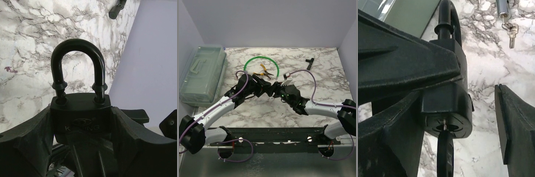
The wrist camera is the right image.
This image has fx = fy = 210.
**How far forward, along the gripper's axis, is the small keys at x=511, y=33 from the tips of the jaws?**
17.8 centimeters.

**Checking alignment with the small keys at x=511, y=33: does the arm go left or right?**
Right.

